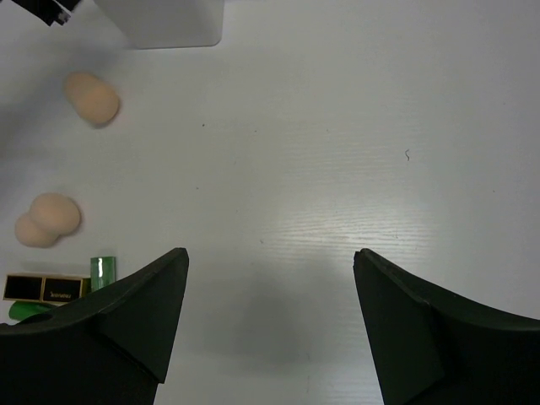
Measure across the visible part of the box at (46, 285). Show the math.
Real size: about 2.2 cm
Opposite edges: (46, 301), (47, 275)
Size in pixels = sqrt((47 - 46)^2 + (301 - 275)^2) = 26 px
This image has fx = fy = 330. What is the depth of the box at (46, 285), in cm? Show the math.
Depth = focal length * real size / size in pixels = 330 * 2.2 / 26 = 27.9 cm
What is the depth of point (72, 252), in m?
0.308
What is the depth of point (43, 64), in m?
0.341
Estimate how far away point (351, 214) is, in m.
0.283
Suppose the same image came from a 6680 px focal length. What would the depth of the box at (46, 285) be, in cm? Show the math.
Depth = focal length * real size / size in pixels = 6680 * 2.2 / 26 = 565.2 cm
